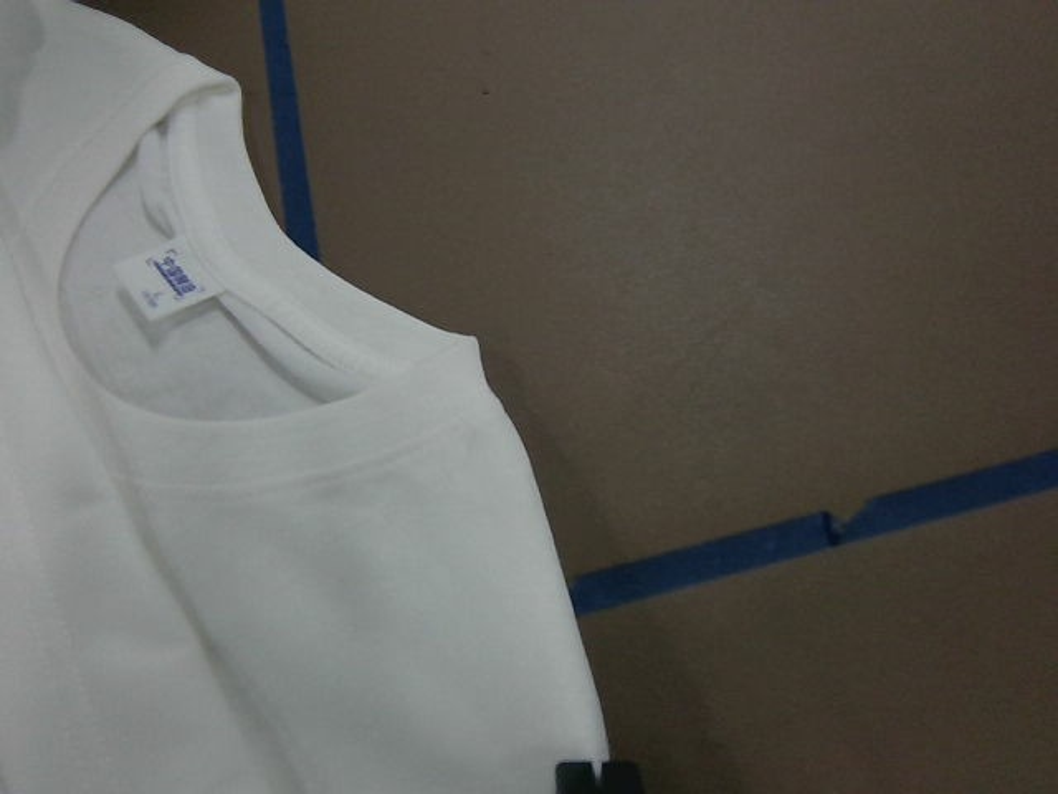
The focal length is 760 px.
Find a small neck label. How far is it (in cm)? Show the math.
Location: (162, 280)
Opposite edges: (130, 294), (200, 264)
Span in the image = sqrt((200 - 130)**2 + (294 - 264)**2) = 76 px
Actual span ~ 2.5 cm
Distance from the camera = focal length * actual span / span in the image = 760 * 2.5 / 76 = 25.0 cm
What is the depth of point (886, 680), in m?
0.183
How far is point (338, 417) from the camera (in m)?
0.219
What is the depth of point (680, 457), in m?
0.212
